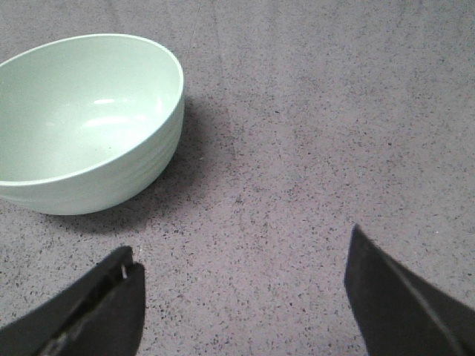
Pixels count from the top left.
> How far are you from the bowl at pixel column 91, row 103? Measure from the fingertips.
Approximately 34.2 centimetres
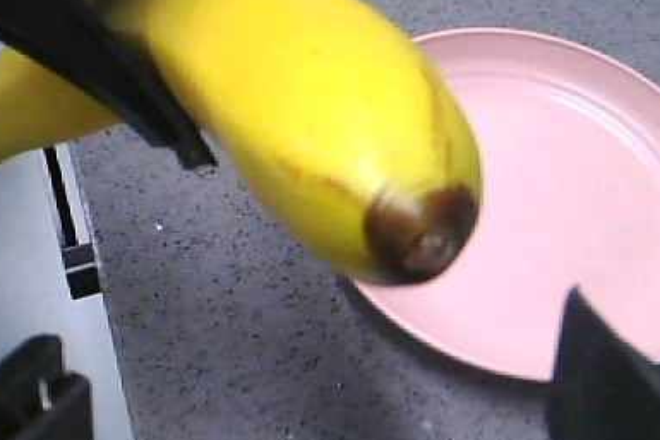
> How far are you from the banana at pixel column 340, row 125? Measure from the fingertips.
Approximately 3.7 centimetres
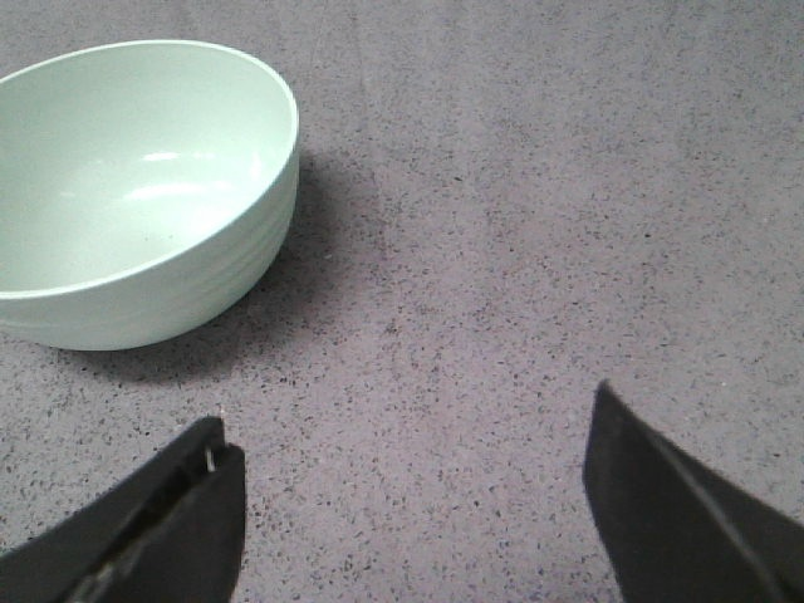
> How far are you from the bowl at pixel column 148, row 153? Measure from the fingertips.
Approximately 34.3 centimetres
